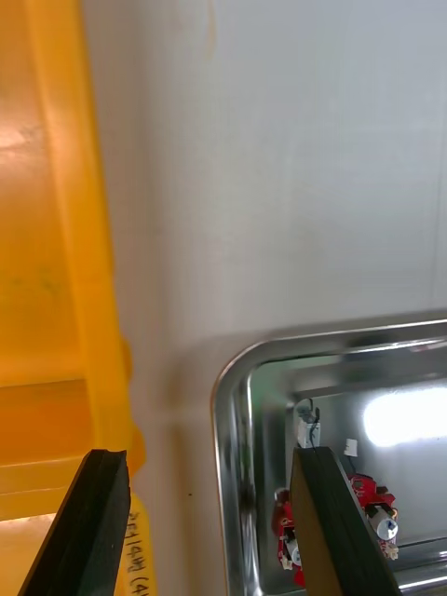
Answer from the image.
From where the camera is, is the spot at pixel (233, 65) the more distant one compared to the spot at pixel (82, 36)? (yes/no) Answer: yes
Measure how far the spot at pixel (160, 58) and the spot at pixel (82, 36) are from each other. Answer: about 7.2 cm
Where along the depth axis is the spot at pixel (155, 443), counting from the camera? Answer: about 24.1 cm
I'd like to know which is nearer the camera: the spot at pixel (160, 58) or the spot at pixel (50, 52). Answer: the spot at pixel (50, 52)
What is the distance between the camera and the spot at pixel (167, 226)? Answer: about 20.8 cm
